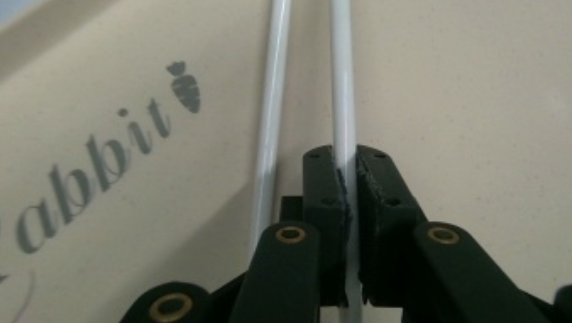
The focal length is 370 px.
Range to pixel <322, 14>?
Answer: 141 mm
Determine whether the small carrot at <185, 85> is located at a distance greater than 200 mm from the camera.
Answer: No
Given pixel <17, 301> and pixel <297, 61>, return the one farther from the camera.
Answer: Pixel <297, 61>
How far back from pixel <320, 169> is pixel <49, 129> along the optical axis?
Answer: 35 mm
Pixel <43, 224> is how far from the camera?
Answer: 115 mm
Kindly provide the distance between pixel <320, 169> and the small carrot at <185, 85>.
Answer: 66 mm
What depth would a depth sensor at the camera report for pixel <22, 190>?
Answer: 118 mm
Next, the distance between pixel <43, 224> and pixel <297, 61>.
Answer: 97 mm
